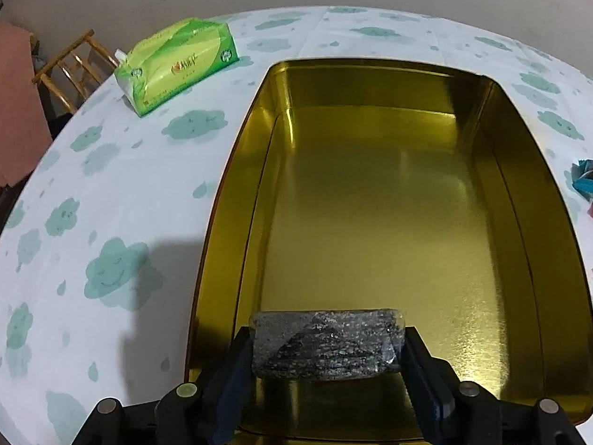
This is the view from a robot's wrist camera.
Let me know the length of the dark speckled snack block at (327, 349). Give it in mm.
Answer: It measures roughly 56 millimeters.
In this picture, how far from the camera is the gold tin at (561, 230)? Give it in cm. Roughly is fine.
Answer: I'd estimate 12 centimeters.
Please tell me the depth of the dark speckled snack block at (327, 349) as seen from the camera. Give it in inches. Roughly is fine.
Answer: 4 inches or so.
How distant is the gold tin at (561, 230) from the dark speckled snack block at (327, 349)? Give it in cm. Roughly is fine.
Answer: 13 centimeters or so.
